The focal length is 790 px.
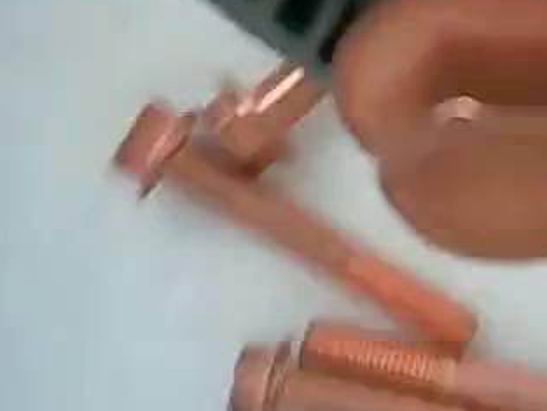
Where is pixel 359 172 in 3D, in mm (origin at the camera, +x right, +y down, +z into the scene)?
(36, -14, 334)

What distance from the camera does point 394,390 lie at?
0.950ft

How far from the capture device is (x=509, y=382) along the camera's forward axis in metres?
0.28

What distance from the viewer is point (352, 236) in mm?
324

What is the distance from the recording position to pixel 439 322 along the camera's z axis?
298 millimetres

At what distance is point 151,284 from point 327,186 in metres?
0.08

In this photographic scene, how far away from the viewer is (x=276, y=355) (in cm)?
30.1

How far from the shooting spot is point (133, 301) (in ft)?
1.07

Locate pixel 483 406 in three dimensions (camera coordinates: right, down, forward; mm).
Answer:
(78, 74, 284)

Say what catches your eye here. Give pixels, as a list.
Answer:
- copper flanged bolt [514, 111]

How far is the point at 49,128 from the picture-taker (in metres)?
0.35

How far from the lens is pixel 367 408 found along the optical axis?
28.9 cm

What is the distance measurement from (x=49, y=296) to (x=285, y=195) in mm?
107

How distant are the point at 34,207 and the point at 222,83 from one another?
97 millimetres

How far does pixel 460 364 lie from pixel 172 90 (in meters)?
0.17
